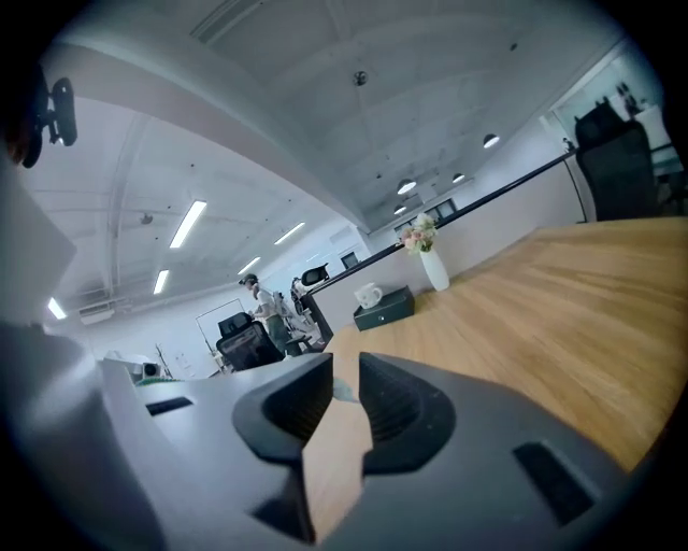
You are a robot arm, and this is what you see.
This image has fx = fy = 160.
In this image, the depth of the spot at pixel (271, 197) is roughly 361.6 cm.
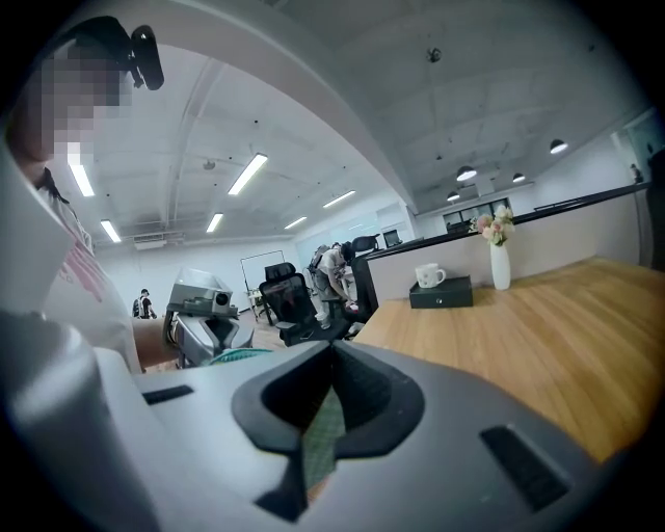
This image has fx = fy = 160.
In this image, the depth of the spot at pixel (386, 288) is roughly 79.2 cm.
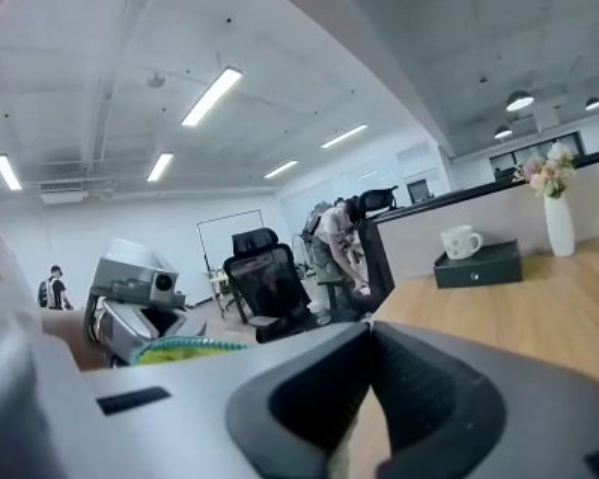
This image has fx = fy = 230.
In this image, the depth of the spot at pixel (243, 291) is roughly 147.4 cm.
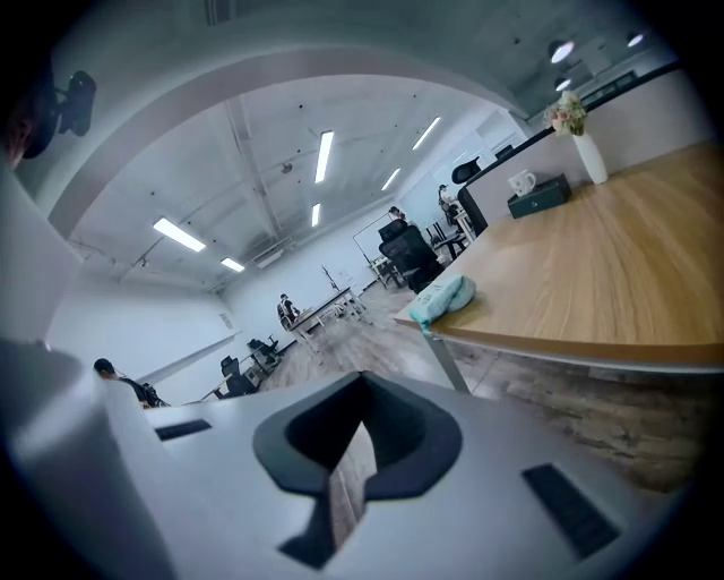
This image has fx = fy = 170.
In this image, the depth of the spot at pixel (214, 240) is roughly 302.4 cm.
